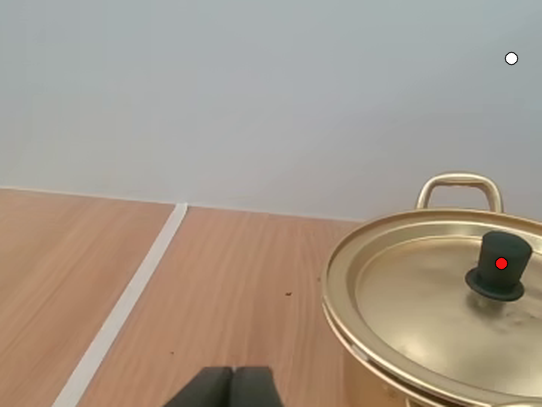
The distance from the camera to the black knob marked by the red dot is 26.1 cm.
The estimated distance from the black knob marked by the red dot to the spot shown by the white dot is 21.5 cm.
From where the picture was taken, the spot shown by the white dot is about 41.7 cm away.
